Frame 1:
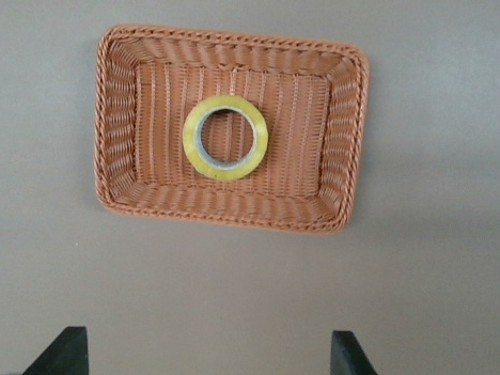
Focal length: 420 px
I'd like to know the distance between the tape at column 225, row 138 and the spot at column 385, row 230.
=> approximately 27.1 centimeters
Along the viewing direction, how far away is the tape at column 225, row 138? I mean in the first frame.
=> approximately 59.5 centimeters
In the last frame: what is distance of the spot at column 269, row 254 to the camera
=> approximately 62.4 centimeters
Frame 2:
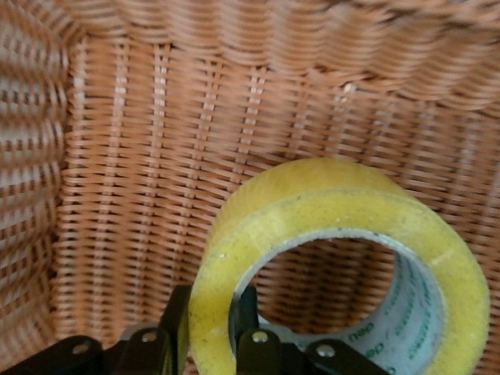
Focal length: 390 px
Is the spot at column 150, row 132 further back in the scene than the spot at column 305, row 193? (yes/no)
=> yes
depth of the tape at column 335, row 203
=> approximately 13.0 centimeters
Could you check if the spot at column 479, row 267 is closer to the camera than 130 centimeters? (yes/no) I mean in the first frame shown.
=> yes
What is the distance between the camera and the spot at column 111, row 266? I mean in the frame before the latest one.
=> approximately 62.9 centimeters
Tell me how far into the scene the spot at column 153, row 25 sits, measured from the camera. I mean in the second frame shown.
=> approximately 17.5 centimeters
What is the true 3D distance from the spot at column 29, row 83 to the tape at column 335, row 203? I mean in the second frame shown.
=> approximately 14.7 centimeters
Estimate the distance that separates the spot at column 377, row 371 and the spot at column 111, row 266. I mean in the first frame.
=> approximately 44.9 centimeters
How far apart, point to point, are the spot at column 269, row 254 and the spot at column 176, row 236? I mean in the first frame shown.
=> approximately 14.3 centimeters
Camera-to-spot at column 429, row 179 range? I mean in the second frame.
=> approximately 20.4 centimeters
